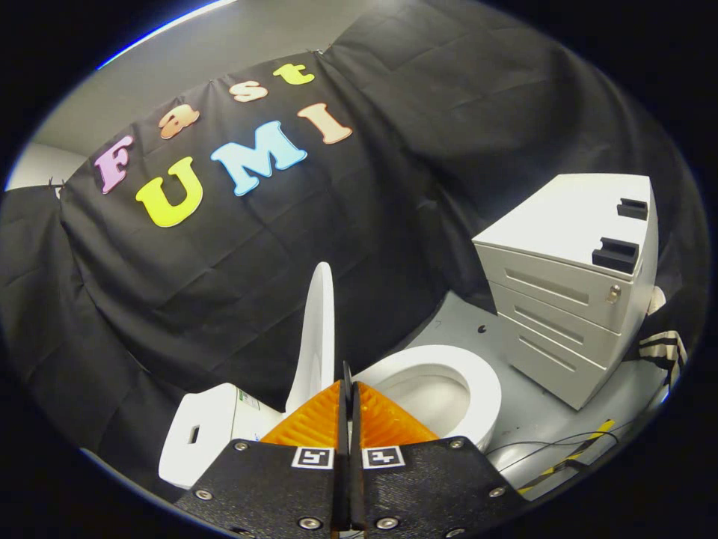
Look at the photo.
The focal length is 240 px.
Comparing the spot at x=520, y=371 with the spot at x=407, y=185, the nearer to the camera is the spot at x=520, y=371.
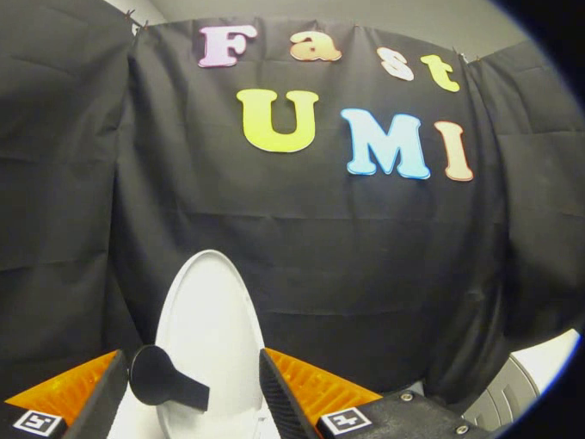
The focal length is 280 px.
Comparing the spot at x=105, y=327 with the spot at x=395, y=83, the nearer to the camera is the spot at x=105, y=327.
